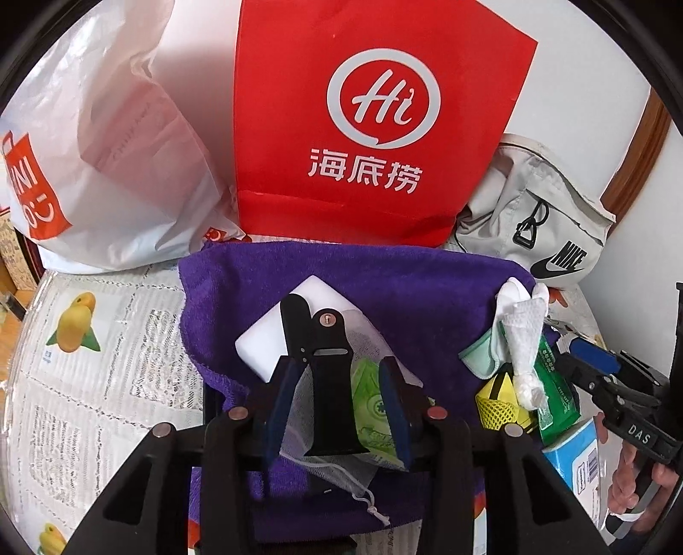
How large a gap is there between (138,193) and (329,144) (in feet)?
0.494

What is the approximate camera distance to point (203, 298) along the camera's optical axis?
0.166 meters

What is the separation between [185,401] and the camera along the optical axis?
15.4 centimetres

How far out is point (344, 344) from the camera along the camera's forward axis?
160 millimetres

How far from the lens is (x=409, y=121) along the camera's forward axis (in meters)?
0.164

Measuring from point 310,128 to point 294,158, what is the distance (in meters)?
0.030

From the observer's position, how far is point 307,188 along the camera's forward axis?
21.7 centimetres

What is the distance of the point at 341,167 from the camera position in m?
0.199

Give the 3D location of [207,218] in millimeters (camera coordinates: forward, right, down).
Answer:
(221, -124, -75)

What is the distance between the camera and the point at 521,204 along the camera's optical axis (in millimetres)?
241

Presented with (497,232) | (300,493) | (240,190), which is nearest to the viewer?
(300,493)

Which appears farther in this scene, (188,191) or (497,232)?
(497,232)

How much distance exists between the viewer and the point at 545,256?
261 mm

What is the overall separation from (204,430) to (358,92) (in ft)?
0.702

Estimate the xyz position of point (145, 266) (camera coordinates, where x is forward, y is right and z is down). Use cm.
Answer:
(20.8, -19.0, -3.0)

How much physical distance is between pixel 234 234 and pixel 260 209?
39 millimetres

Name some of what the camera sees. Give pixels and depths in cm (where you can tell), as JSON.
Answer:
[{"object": "mesh pouch", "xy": [341, 469]}, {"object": "green tissue pack", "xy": [372, 410], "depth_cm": 13.6}, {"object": "purple towel", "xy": [410, 290], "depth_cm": 24.8}]

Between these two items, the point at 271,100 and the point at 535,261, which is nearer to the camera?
the point at 271,100
